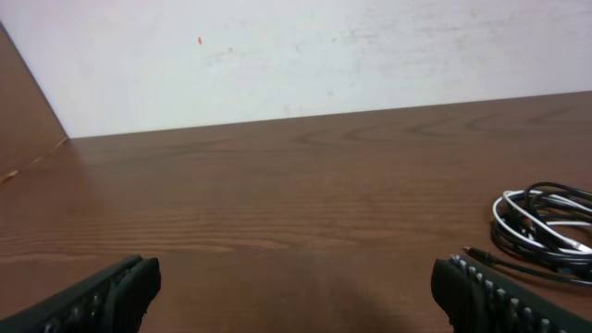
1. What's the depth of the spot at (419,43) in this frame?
53.9cm
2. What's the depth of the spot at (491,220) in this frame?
32.4cm
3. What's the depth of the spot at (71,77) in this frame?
59.1cm
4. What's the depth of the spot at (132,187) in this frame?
46.2cm
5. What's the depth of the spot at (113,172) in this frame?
50.7cm
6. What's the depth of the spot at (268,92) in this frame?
59.6cm
